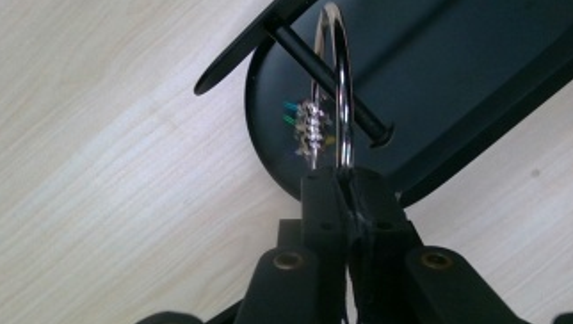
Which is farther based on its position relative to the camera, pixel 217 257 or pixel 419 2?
pixel 217 257

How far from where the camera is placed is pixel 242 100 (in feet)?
0.906

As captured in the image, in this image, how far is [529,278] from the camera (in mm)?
289

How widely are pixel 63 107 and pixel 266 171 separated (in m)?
0.150

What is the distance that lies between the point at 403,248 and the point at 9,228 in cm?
31.5

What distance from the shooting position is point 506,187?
0.280 metres

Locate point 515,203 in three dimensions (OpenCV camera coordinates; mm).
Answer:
(173, 32, 282)

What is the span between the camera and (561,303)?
29.1cm

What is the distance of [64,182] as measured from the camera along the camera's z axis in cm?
28.6

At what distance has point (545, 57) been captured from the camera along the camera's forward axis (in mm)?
266

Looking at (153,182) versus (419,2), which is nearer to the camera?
(419,2)

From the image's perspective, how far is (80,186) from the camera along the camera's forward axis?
28.6 centimetres

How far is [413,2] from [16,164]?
0.997 feet

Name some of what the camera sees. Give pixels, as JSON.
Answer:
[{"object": "silver key ring", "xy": [333, 86]}]

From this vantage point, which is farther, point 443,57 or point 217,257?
point 217,257

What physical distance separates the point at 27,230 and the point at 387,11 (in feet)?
1.001

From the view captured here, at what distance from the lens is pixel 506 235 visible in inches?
11.22

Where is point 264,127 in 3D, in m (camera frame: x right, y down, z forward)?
(-0.016, -0.025, 0.278)
